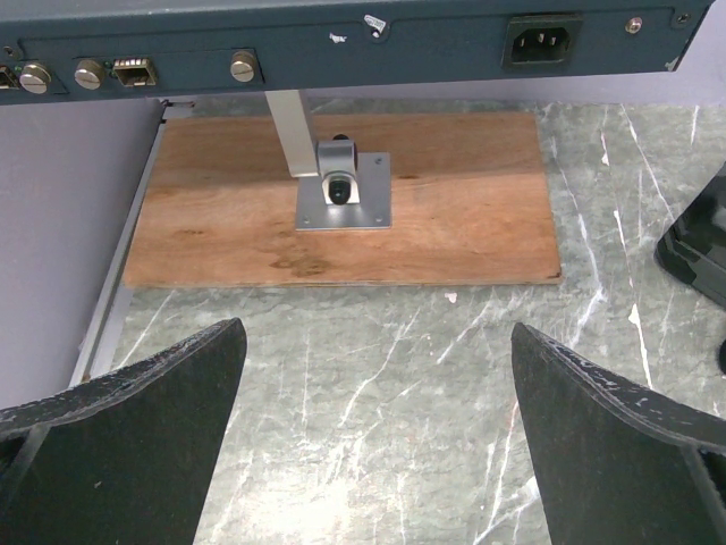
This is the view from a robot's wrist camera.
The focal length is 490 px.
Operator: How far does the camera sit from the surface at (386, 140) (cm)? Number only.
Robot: 56.5
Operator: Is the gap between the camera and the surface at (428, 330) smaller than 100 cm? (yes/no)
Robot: yes
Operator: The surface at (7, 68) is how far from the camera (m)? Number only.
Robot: 0.223
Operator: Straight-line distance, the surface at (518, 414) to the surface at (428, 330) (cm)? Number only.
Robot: 11.2
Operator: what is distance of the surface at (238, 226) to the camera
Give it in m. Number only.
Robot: 0.525
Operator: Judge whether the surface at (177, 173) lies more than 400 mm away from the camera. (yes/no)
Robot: yes
